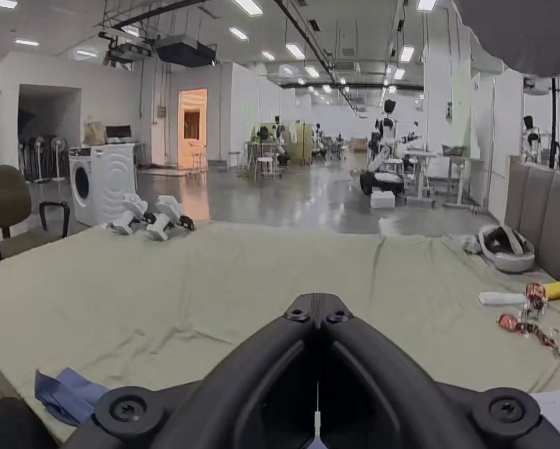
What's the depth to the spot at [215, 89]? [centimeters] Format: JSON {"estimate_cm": 707}
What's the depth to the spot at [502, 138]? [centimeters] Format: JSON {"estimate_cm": 233}
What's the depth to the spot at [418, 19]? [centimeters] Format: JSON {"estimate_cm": 501}
